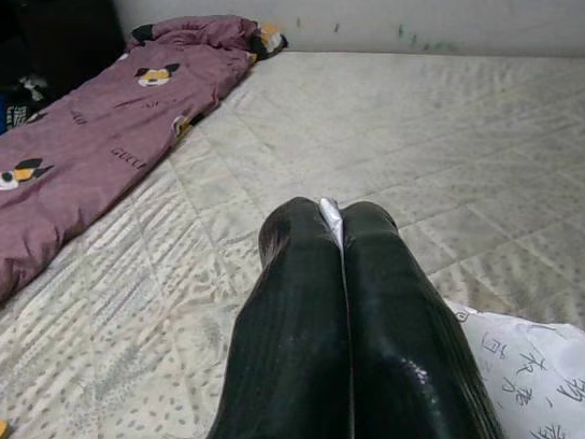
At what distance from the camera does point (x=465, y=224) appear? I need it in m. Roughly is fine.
0.63 metres
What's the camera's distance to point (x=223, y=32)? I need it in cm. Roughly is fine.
121 centimetres
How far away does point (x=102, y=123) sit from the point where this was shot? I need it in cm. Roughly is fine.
99 centimetres
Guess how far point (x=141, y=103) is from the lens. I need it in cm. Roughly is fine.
104 centimetres
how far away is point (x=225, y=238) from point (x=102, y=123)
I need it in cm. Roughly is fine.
52 centimetres
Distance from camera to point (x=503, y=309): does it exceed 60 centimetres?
No
